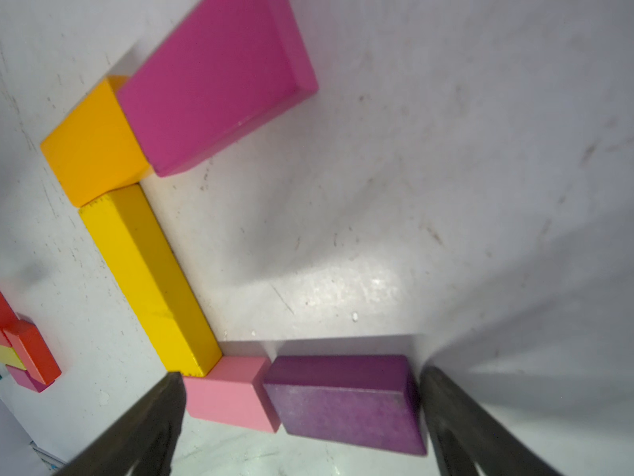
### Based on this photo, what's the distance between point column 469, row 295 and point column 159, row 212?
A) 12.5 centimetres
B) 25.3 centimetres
A

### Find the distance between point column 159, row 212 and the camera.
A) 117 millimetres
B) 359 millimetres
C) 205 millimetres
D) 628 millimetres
A

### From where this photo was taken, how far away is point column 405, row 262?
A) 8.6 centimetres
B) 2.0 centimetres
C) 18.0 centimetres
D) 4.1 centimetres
A

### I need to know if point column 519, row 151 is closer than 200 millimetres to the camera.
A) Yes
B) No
A

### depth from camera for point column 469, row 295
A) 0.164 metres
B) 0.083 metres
B

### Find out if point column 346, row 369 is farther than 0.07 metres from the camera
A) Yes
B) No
A

